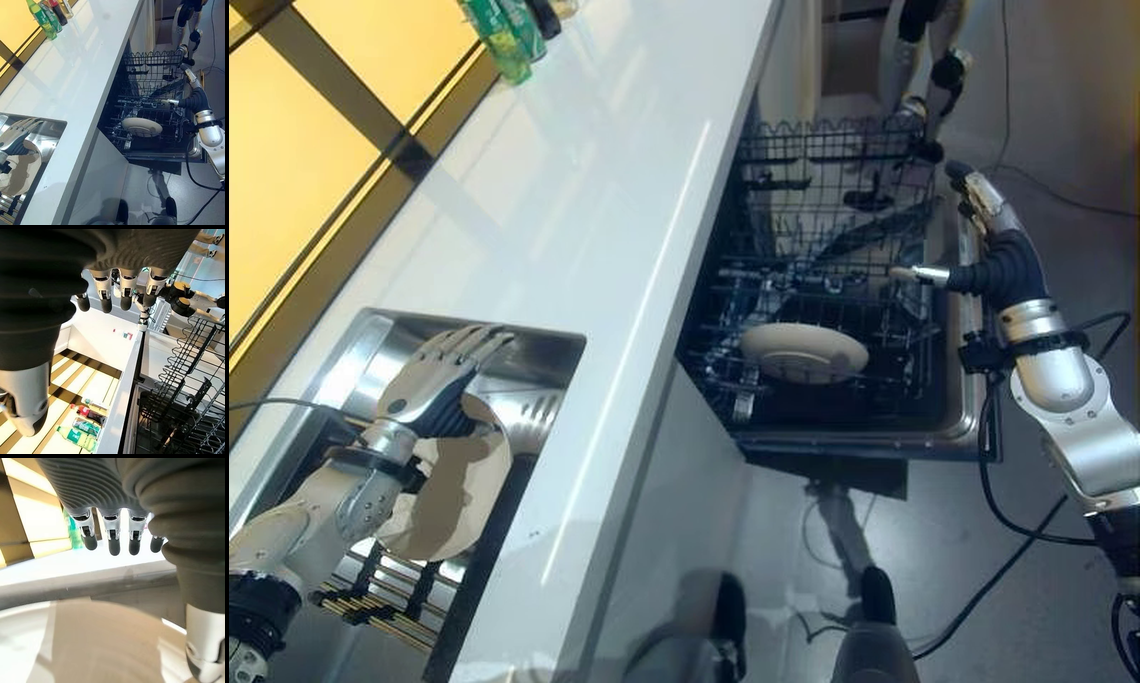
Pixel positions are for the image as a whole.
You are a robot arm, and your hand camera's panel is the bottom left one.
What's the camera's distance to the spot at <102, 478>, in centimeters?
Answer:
Relative to the camera, the spot at <102, 478> sits at a depth of 7.5 cm.
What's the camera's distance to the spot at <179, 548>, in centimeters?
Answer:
Relative to the camera, the spot at <179, 548> sits at a depth of 5.8 cm.
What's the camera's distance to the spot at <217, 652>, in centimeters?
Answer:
Relative to the camera, the spot at <217, 652> sits at a depth of 6.3 cm.
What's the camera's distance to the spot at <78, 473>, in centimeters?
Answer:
Relative to the camera, the spot at <78, 473> sits at a depth of 7.3 cm.
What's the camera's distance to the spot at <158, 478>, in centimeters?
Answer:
Relative to the camera, the spot at <158, 478> sits at a depth of 5.1 cm.
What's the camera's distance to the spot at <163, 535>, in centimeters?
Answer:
Relative to the camera, the spot at <163, 535> sits at a depth of 6.1 cm.
